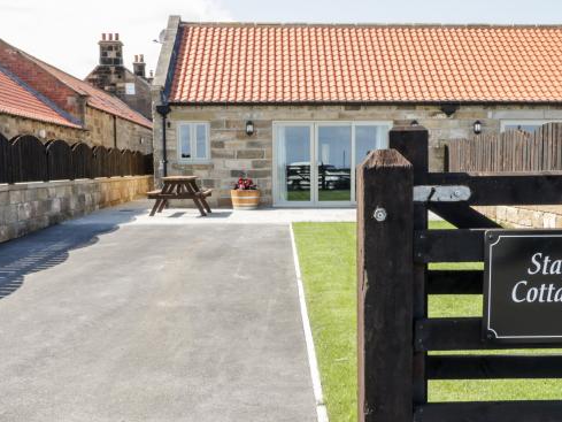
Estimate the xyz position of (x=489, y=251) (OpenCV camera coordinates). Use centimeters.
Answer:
(72, 14, 228)

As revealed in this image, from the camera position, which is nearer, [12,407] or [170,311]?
[12,407]

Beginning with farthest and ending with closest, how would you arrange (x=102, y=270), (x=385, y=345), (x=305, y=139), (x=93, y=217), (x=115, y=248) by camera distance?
1. (x=305, y=139)
2. (x=93, y=217)
3. (x=115, y=248)
4. (x=102, y=270)
5. (x=385, y=345)

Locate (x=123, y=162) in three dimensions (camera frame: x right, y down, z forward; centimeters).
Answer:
(-551, -168, 2368)

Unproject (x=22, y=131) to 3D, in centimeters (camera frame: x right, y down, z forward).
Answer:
(-819, -250, 2160)

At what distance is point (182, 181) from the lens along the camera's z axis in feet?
56.0

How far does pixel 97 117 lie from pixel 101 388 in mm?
26071

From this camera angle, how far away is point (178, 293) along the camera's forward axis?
26.1ft

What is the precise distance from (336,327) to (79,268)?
192 inches

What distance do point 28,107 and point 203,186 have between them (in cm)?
758

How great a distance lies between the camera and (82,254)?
10857 mm

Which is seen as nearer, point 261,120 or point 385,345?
point 385,345

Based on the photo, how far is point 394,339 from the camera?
7.49ft

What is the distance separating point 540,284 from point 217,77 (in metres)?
19.4

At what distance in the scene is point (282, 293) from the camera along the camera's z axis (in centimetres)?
790

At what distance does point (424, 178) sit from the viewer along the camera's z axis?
2.41 m

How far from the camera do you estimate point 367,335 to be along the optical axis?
229 centimetres

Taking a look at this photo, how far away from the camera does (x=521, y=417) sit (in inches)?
91.5

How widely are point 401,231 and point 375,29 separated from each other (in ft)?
74.9

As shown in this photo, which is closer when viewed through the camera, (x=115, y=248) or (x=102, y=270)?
(x=102, y=270)

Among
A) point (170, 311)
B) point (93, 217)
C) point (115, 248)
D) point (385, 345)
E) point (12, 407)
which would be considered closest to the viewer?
point (385, 345)

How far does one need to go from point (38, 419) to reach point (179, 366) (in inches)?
50.5

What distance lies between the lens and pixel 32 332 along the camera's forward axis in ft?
20.6
